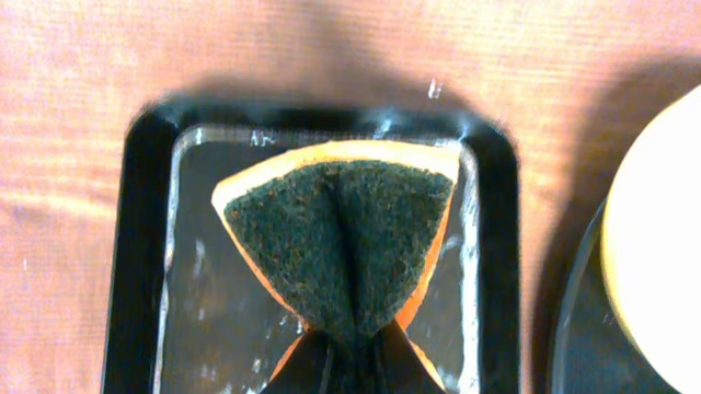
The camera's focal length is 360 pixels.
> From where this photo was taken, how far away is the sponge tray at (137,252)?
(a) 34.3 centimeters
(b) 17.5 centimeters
(b) 17.5 centimeters
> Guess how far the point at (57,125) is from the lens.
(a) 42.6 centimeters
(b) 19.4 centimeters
(b) 19.4 centimeters
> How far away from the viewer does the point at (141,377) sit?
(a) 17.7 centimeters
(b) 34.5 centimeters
(a) 17.7 centimeters
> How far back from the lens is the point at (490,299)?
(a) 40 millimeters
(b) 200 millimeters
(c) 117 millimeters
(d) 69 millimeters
(b) 200 millimeters
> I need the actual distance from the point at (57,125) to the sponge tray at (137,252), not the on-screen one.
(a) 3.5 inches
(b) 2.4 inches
(a) 3.5 inches
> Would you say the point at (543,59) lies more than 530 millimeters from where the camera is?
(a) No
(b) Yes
(a) No
